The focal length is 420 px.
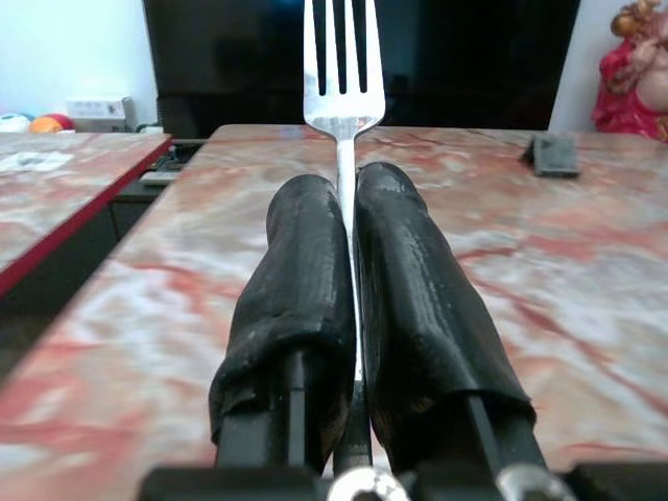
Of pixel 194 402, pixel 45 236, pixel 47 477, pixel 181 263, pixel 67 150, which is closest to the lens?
pixel 47 477

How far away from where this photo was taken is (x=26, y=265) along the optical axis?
0.39 metres

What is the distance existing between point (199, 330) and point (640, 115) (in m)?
1.24

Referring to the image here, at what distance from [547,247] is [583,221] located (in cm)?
9.3

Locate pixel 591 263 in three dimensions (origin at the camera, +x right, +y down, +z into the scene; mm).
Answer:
(232, 16, 366)

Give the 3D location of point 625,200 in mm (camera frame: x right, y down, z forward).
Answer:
(364, -56, 506)

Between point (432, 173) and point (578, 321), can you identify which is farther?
point (432, 173)

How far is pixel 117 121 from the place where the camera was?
1181 millimetres

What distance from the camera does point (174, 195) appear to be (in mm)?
483

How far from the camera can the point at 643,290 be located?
331 mm

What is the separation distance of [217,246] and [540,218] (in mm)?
341

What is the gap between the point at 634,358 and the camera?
262mm

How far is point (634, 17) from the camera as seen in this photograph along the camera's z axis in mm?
1010

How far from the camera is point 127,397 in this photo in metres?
0.23

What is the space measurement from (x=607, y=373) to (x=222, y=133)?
701mm

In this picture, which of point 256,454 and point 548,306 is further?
point 548,306

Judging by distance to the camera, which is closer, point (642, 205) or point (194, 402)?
point (194, 402)

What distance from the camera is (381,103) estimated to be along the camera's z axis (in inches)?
4.51

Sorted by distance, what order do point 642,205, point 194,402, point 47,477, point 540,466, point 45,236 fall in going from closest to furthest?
1. point 540,466
2. point 47,477
3. point 194,402
4. point 45,236
5. point 642,205

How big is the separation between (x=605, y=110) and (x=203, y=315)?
3.960 feet

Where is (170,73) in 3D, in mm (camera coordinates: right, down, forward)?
(-397, -429, 1028)

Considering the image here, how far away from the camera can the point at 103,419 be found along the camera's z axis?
0.21 meters

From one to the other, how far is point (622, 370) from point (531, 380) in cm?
6.2
